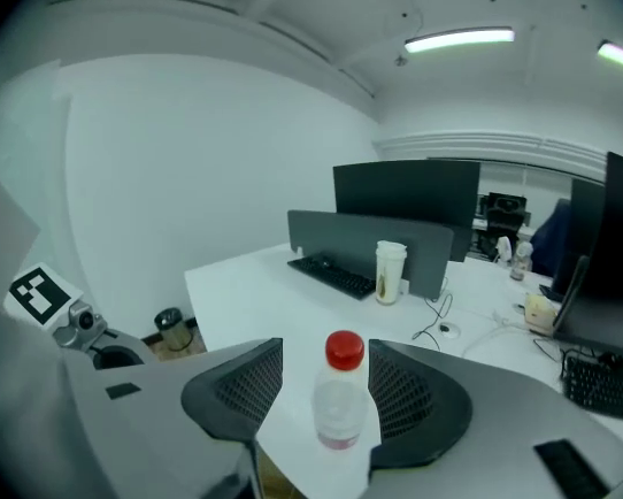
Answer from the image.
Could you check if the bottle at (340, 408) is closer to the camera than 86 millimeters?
No.
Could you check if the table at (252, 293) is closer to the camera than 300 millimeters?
No.
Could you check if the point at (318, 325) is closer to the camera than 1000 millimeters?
Yes.
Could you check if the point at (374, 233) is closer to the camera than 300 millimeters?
No.
